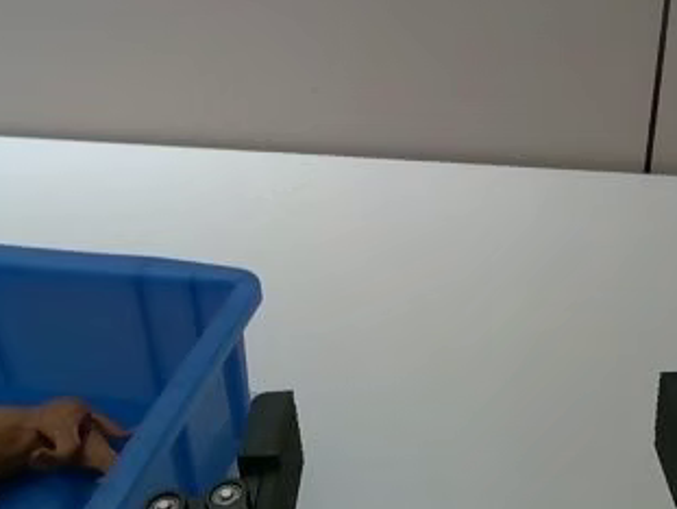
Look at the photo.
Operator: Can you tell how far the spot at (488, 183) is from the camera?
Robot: ~57.1 centimeters.
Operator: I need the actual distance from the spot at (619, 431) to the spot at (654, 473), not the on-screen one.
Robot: ~2.6 centimeters.
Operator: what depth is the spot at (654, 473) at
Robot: ~34.3 centimeters.
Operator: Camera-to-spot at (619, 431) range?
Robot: ~36.6 centimeters.
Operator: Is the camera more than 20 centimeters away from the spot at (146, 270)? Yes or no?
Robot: Yes.
